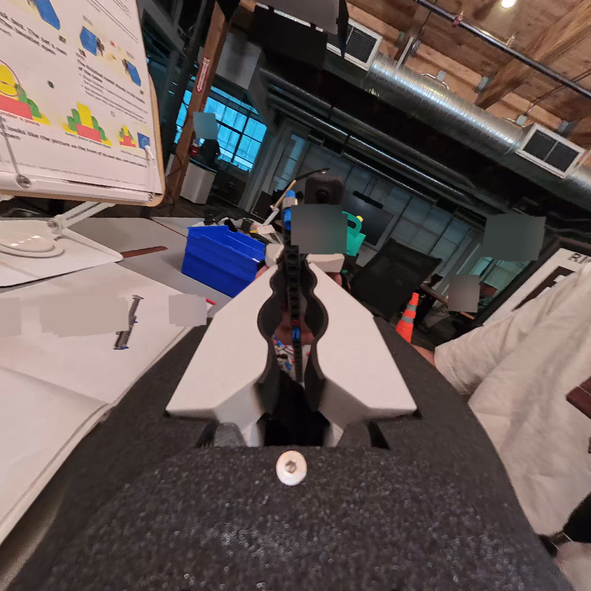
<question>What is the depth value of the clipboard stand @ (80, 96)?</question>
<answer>roughly 31.9 cm</answer>
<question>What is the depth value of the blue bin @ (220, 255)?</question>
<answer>roughly 51.4 cm</answer>
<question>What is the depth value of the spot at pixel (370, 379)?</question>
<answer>roughly 7.2 cm</answer>
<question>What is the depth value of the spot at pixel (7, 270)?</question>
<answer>roughly 32.1 cm</answer>
